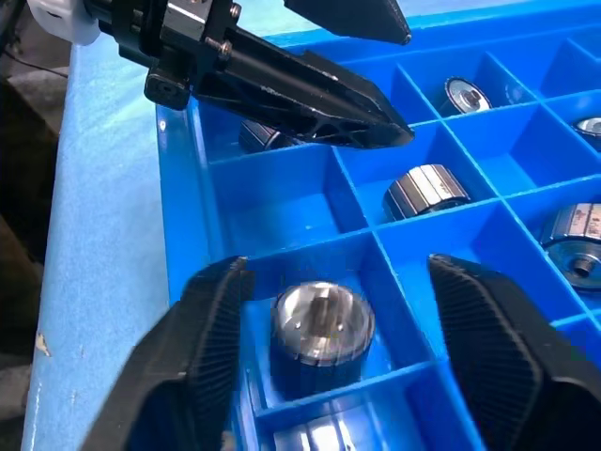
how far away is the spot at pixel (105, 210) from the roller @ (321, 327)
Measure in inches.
5.8

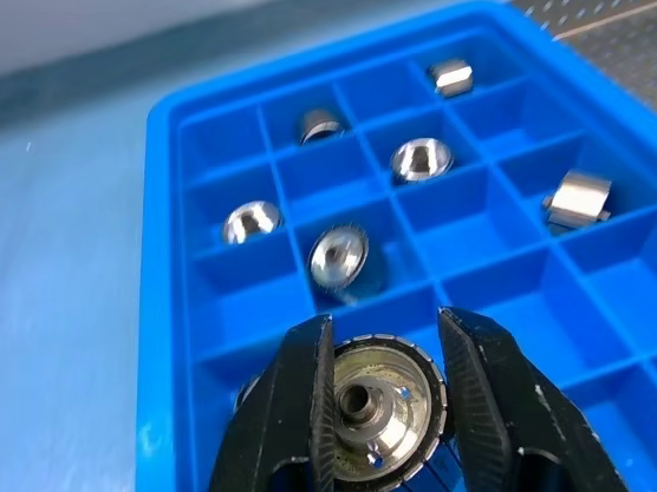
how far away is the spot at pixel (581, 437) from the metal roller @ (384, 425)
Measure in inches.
1.6

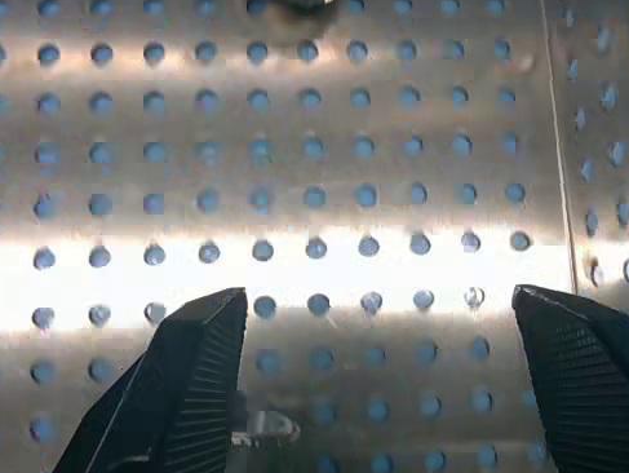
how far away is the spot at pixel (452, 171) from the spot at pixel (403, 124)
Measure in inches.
0.9

